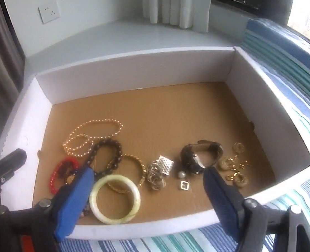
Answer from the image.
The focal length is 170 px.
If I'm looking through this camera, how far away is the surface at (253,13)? That's 0.510 m.
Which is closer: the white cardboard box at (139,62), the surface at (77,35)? The white cardboard box at (139,62) is closer.
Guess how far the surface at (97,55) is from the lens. Its depth is about 0.514 m.
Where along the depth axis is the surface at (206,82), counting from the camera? About 0.395 m from the camera.
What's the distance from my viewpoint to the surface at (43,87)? That's 0.332 m.
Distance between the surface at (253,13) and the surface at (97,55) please That's roughly 0.644 m.
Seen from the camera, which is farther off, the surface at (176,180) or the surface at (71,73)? The farther one is the surface at (71,73).
